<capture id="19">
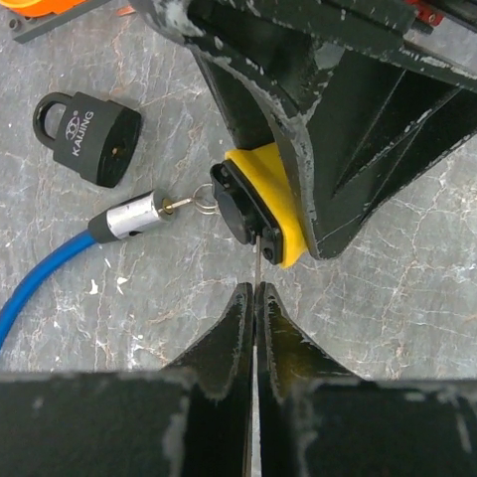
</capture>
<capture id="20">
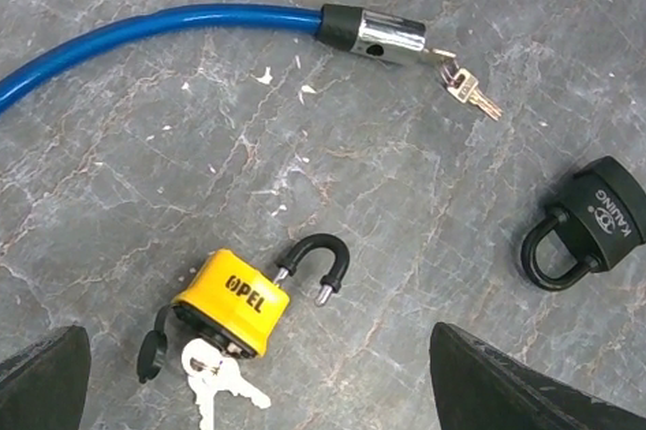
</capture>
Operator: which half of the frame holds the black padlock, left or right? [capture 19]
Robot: left
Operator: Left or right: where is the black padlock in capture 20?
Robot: right
